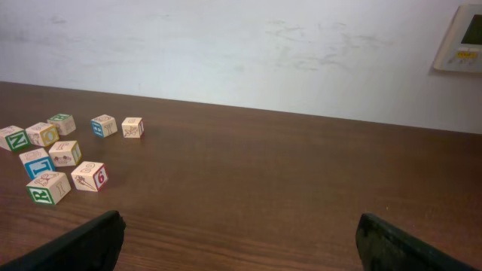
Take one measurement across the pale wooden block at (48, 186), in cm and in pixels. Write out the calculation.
Physical size: about 4.0 cm
Opposite edges: (39, 175), (59, 200)
Apparent size = sqrt((59 - 39)^2 + (200 - 175)^2) = 32 px
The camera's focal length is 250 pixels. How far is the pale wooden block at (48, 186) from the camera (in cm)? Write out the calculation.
Depth = focal length * physical size / apparent size = 250 * 4.0 / 32 = 31.2 cm
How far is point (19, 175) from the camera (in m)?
0.36
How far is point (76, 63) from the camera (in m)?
0.64
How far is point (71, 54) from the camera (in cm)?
62.9
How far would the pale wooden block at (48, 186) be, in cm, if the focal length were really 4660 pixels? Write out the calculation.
Depth = focal length * physical size / apparent size = 4660 * 4.0 / 32 = 582.5 cm
